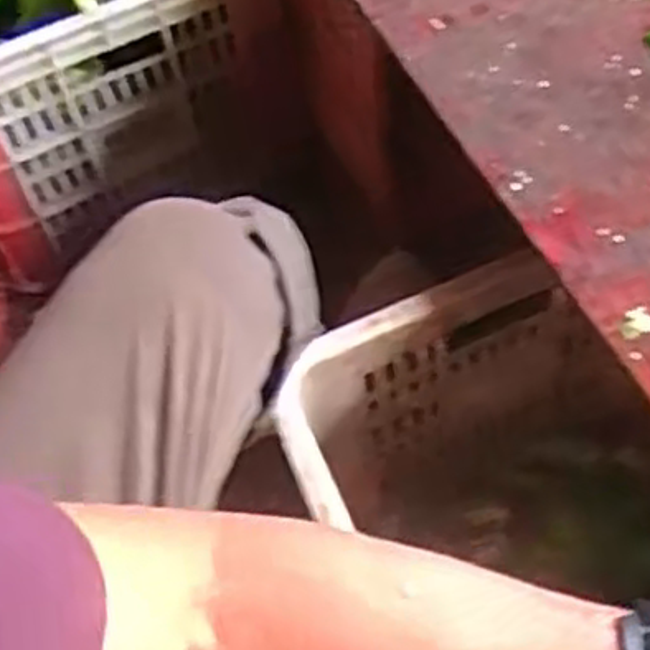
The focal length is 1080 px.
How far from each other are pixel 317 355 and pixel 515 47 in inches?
10.39

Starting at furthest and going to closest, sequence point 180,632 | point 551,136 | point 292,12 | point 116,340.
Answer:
point 292,12 → point 551,136 → point 116,340 → point 180,632

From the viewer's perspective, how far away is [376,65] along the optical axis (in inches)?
38.47

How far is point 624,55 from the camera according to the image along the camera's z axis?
73.9 centimetres

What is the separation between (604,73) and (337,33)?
312 mm

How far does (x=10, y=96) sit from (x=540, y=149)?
0.494 metres

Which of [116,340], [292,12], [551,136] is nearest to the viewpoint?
[116,340]

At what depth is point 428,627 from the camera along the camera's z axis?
353mm

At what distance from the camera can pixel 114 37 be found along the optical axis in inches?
37.89

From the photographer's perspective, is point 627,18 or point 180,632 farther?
point 627,18

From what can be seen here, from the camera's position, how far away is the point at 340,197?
3.606 feet

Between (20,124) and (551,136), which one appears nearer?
(551,136)

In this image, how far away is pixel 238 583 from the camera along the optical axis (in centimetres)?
35.2

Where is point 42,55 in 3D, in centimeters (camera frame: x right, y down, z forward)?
(-23.6, -22.8, 92.7)

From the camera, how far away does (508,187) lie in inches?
26.86

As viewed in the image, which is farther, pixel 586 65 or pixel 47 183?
pixel 47 183

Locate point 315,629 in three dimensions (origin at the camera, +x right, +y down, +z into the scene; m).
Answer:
(-0.002, 0.096, 0.349)

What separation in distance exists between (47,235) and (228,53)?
0.840 ft

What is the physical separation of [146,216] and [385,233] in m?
0.544

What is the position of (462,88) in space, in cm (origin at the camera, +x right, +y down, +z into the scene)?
(9.7, -16.7, 75.0)

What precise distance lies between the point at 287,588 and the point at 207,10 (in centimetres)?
72.8

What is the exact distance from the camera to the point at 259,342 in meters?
0.624

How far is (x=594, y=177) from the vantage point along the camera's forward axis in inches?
26.79
